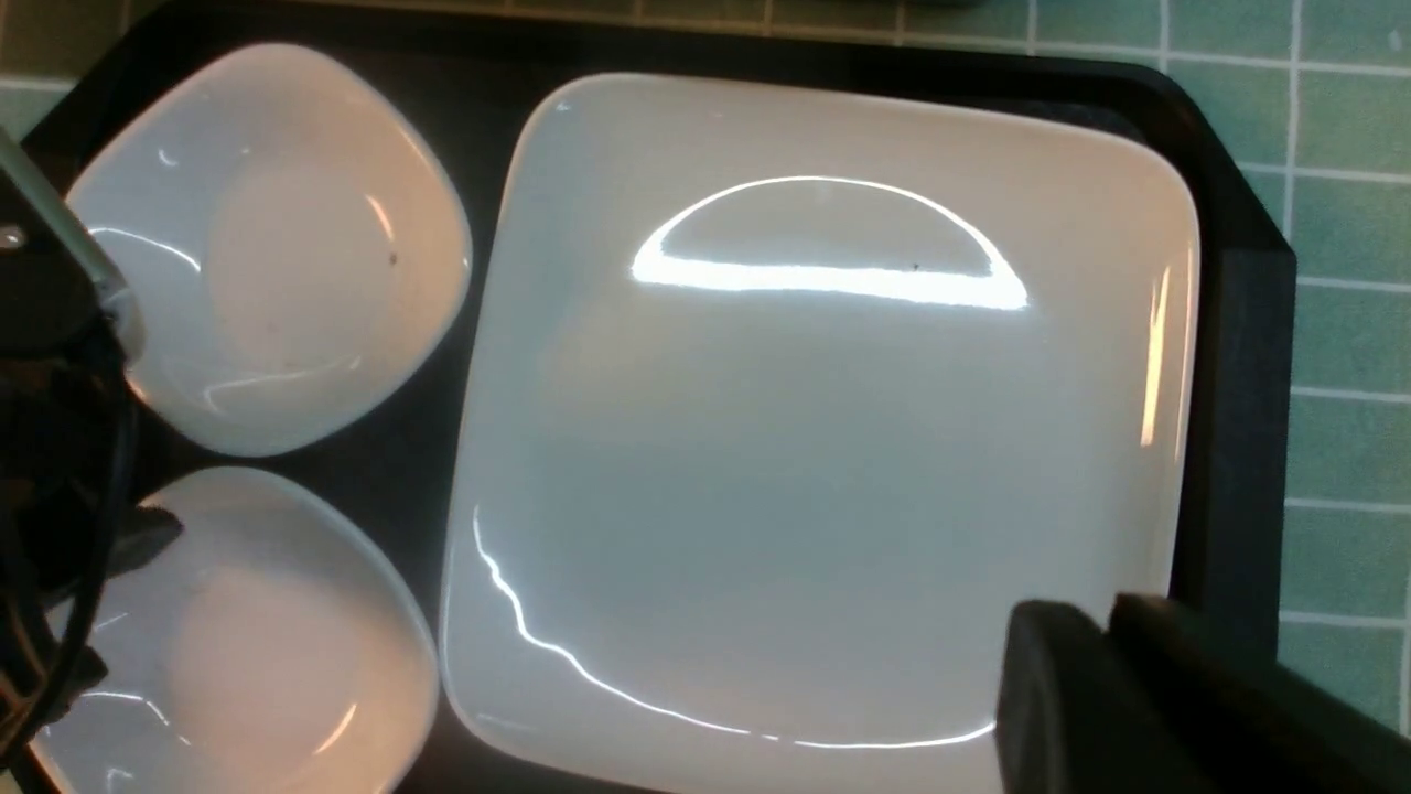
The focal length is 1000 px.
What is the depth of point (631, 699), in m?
0.341
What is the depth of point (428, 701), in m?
0.326
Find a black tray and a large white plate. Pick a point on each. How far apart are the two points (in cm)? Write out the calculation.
Black tray: pixel (463, 70), depth ~ 36.3 cm
Large white plate: pixel (825, 431), depth ~ 34.9 cm
Gap in the image plane ~ 18.4 cm
Depth gap = 36.3 - 34.9 = 1.4 cm
Distance = sqrt(gap in the image plane**2 + depth gap**2) = sqrt(18.4**2 + 1.4**2) = 18.5 cm
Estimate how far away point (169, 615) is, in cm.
34.0
